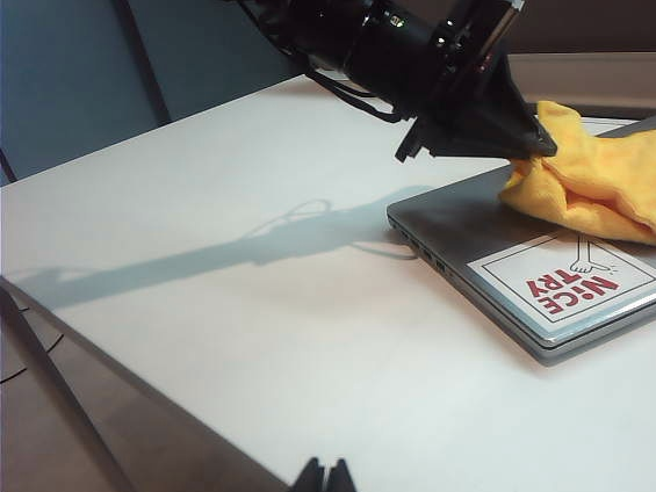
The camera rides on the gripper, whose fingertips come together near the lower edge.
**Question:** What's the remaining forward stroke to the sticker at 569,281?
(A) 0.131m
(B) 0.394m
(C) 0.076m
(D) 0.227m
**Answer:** D

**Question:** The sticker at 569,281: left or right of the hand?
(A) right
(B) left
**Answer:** A

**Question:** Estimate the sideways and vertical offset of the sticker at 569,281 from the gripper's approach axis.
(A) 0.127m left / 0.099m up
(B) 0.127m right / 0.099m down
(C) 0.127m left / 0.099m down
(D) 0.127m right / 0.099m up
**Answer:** B

